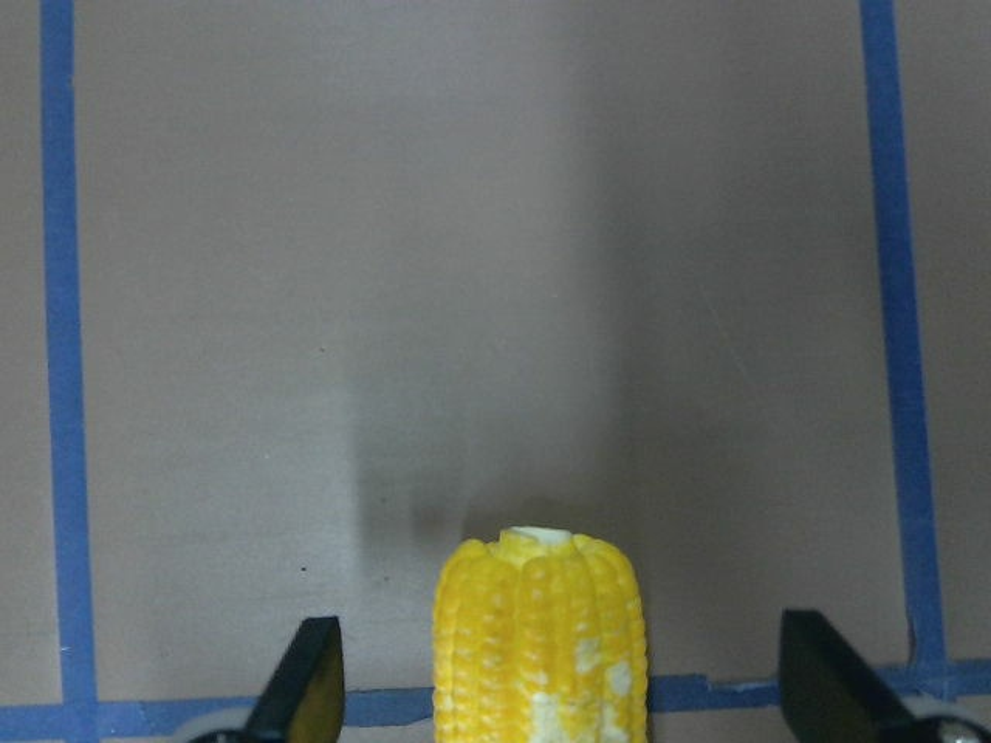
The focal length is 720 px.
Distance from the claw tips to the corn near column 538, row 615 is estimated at 0.3 inches.
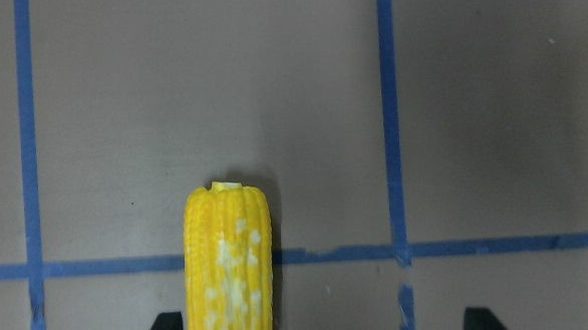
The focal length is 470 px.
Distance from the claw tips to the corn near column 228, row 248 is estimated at 4.1 inches.
